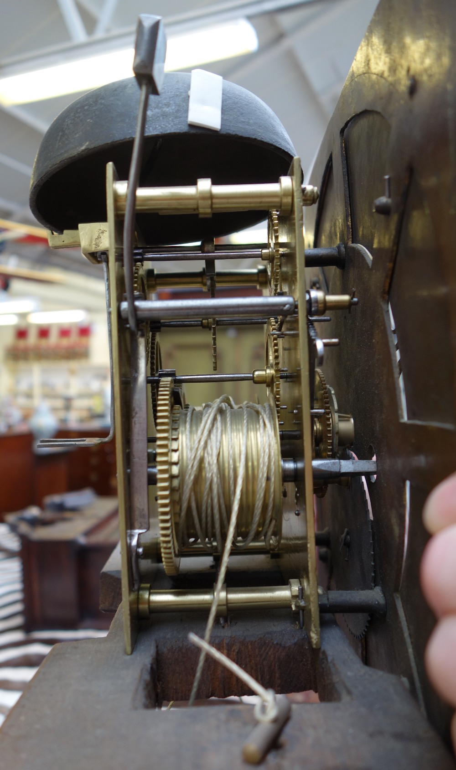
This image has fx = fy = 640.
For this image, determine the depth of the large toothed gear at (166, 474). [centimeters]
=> ~21.8 cm
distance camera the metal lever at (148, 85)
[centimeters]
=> ~21.2 cm
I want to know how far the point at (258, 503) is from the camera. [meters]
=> ~0.228 m
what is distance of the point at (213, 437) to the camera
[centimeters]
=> ~23.1 cm
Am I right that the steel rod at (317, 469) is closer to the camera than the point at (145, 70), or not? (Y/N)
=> N
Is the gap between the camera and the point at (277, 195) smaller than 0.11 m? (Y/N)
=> N
